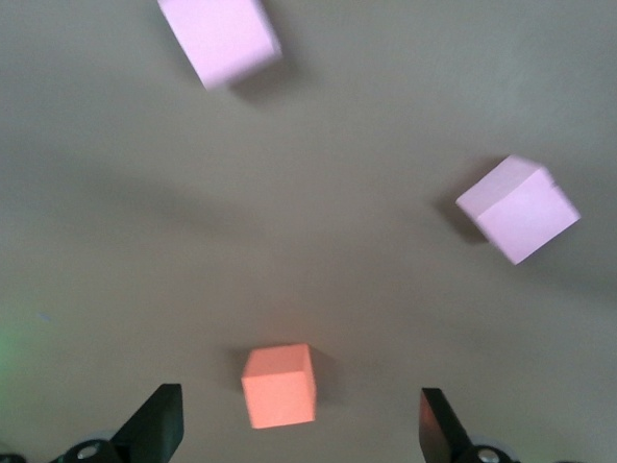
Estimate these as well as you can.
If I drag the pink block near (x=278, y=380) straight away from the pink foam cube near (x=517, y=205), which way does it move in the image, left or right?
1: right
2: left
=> 2
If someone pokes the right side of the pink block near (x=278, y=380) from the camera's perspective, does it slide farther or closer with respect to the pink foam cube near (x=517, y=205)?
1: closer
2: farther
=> 2
